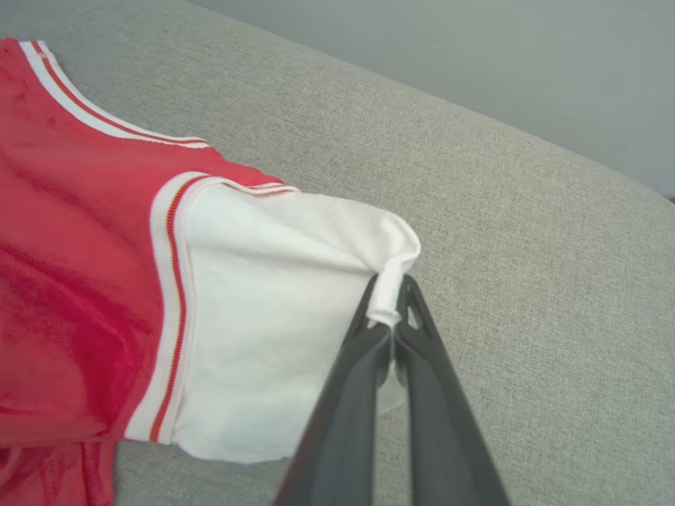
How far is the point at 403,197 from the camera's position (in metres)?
0.234

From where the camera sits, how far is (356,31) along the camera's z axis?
463mm

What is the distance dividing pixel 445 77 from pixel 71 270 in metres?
0.469

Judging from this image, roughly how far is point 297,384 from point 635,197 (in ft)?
1.068

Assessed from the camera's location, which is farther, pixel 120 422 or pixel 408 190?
pixel 408 190

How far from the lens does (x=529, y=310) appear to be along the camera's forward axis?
21.0cm

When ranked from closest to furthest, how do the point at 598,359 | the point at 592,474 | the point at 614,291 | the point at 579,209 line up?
1. the point at 592,474
2. the point at 598,359
3. the point at 614,291
4. the point at 579,209

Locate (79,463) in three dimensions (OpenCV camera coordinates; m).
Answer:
(-0.113, 0.093, 0.160)

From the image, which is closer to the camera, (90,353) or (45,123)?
(90,353)

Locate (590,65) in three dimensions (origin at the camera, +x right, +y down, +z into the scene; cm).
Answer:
(29.3, -21.8, 36.0)

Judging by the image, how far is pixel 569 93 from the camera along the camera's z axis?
396 millimetres

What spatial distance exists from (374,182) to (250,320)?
138mm

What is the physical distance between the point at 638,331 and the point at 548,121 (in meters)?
0.337

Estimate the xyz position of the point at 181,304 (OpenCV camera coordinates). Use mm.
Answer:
(-62, 21, 148)

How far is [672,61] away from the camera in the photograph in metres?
0.315

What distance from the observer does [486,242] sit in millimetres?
226

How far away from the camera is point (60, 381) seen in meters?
0.153

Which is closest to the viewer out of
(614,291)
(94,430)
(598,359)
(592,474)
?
(94,430)

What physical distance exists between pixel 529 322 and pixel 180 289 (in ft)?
0.643

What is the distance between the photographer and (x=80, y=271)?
0.166m

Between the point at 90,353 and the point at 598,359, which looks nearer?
the point at 90,353

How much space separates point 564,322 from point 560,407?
54 mm

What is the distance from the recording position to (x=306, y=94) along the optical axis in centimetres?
27.0
